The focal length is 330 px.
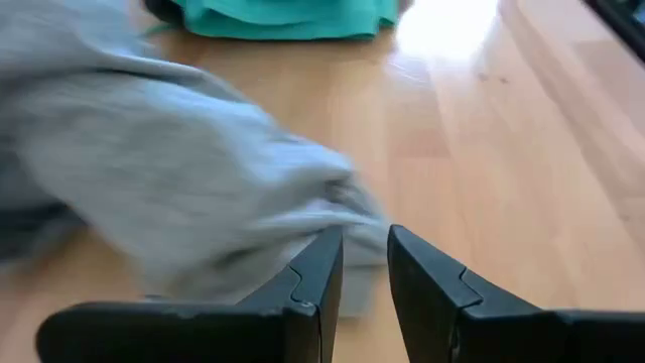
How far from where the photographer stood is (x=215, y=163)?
0.165 m

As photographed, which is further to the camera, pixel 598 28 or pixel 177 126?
pixel 598 28

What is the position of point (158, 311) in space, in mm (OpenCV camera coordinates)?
(-18, 14, 35)

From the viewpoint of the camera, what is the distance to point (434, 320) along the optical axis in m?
0.067

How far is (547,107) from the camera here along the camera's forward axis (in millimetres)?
267

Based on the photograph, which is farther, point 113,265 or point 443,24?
point 443,24

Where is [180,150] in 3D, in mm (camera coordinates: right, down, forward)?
(-73, -17, 165)

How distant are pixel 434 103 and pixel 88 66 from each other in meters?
0.243

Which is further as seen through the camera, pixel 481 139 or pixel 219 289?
pixel 481 139

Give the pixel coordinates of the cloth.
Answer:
[333, 206]

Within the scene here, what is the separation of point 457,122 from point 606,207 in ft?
0.371

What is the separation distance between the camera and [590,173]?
22.5 cm

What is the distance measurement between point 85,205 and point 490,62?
341mm

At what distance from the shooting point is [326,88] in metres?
0.300

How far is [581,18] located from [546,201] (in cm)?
26.6

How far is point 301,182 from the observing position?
0.580ft

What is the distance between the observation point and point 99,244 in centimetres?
21.5

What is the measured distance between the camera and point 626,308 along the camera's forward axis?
17.2 cm
